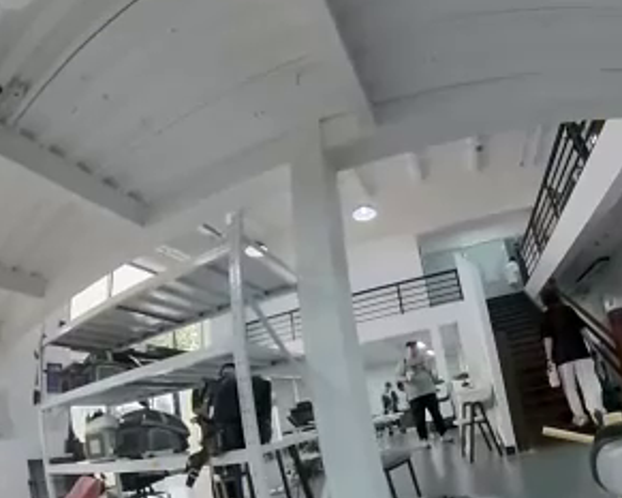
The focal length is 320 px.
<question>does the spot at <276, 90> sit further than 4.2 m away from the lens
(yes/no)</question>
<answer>no</answer>
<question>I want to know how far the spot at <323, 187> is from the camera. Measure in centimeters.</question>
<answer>Around 199.2 cm.</answer>
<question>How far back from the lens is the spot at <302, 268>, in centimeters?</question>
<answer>I'd estimate 182.9 cm.</answer>
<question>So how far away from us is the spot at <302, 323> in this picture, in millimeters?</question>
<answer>It's roughly 1703 mm from the lens.</answer>
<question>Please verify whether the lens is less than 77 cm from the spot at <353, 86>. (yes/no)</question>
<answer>no</answer>
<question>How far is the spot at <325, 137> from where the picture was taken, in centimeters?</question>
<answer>About 217.4 cm from the camera.</answer>
